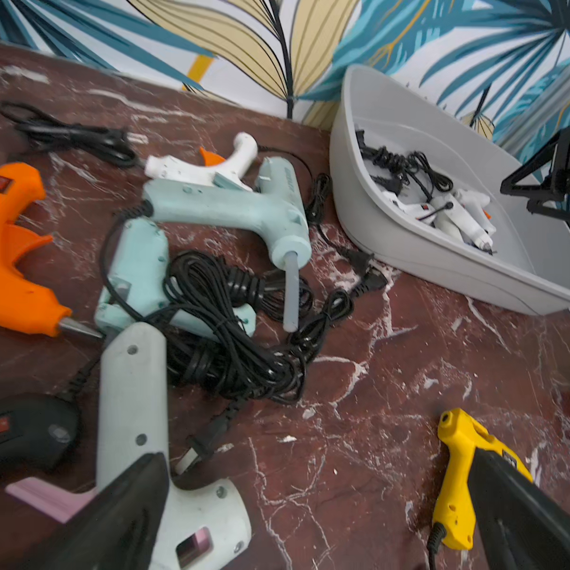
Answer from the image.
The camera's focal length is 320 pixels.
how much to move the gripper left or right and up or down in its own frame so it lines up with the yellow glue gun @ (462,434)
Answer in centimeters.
Move 14.0 cm to the right and 17.3 cm down.

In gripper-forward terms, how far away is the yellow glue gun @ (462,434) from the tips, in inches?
About 6.0 in along the axis.

